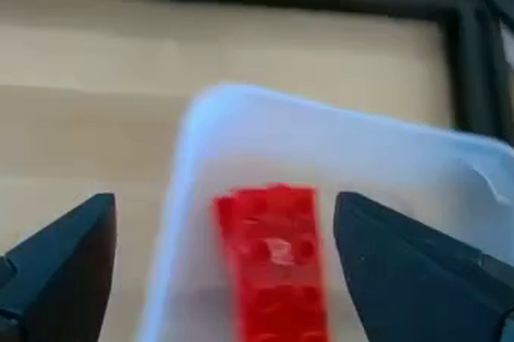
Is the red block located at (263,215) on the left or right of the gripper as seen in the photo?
right
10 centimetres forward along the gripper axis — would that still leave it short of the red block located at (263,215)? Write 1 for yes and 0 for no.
0
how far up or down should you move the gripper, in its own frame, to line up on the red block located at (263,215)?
3.7 centimetres down
